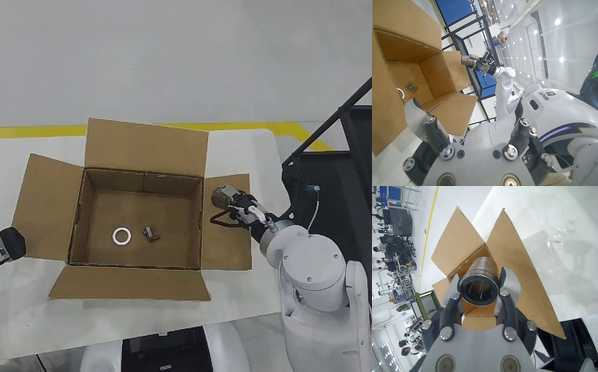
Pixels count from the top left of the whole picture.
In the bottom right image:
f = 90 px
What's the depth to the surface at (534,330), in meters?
0.063 m.
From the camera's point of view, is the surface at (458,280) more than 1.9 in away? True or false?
True.
